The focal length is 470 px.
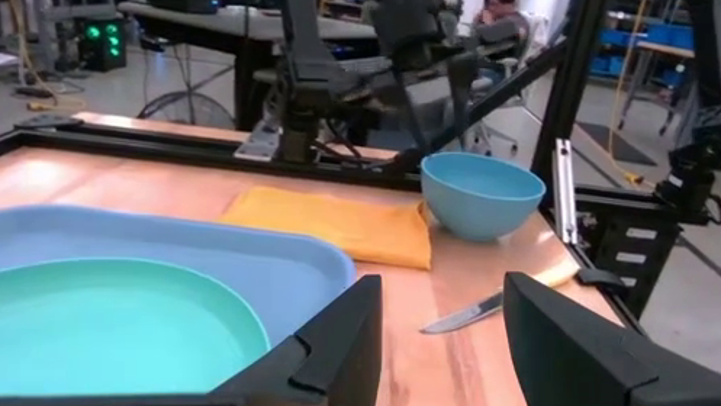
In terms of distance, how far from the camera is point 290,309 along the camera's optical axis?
1.316 feet

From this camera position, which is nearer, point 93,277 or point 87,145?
point 93,277

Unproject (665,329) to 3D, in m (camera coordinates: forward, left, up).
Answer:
(1.763, -1.212, -0.505)

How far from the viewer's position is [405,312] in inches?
16.43

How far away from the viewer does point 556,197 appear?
625 millimetres

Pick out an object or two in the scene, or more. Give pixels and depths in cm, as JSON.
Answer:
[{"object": "tray", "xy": [276, 254], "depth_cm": 47.1}]

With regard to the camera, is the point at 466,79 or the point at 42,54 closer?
the point at 466,79

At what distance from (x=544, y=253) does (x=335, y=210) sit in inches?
10.10

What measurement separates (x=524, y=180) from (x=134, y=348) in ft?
1.515

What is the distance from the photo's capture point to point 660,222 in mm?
671

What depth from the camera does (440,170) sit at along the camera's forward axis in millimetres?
614

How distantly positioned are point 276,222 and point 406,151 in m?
0.233

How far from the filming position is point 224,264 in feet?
1.489

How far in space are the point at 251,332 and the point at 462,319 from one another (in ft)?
0.611

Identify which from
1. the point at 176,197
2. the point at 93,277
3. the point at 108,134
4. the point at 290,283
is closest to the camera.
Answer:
the point at 93,277

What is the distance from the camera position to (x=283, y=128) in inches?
26.07

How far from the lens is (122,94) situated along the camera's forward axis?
144.85 inches

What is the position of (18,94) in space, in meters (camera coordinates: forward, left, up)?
(3.496, 2.420, 0.767)
